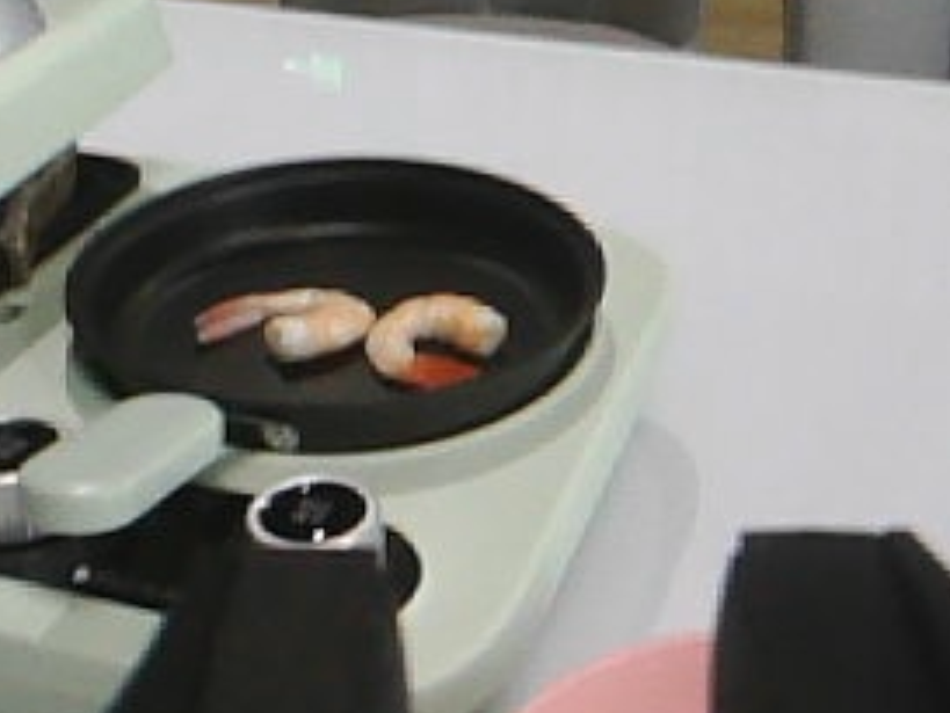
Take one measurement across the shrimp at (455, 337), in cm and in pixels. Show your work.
True size ≈ 4.2 cm
Edge pixels: (366, 349), (504, 332)
Apparent size = sqrt((504 - 366)^2 + (349 - 332)^2) = 139 px
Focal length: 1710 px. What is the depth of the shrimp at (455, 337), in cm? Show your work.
Distance from the camera = focal length * true size / apparent size = 1710 * 4.2 / 139 = 51.7 cm
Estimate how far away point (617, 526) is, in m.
0.54
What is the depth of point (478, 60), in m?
0.92
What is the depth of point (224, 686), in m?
0.09
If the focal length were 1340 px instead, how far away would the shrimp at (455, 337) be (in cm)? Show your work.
Distance from the camera = focal length * true size / apparent size = 1340 * 4.2 / 139 = 40.5 cm
